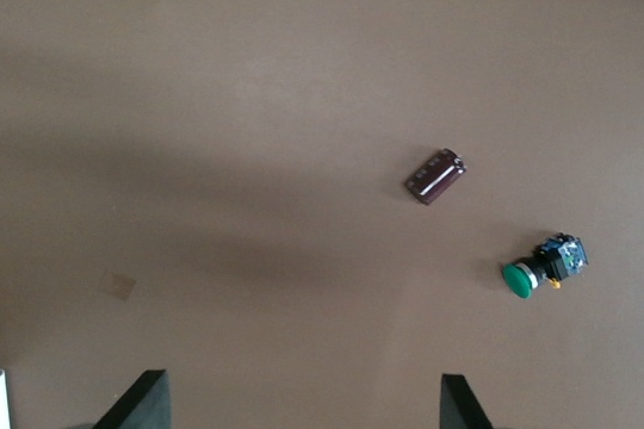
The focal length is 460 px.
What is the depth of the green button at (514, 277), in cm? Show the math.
Real span ≈ 3.6 cm
Edges: (504, 267), (530, 293)
Apparent span = √((530 − 504)² + (293 − 267)²) = 37 px
Depth = focal length × real span / apparent span = 460 × 3.6 / 37 = 44.8 cm
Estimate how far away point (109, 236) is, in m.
0.423
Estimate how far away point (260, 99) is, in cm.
41.9
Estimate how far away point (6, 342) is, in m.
0.428
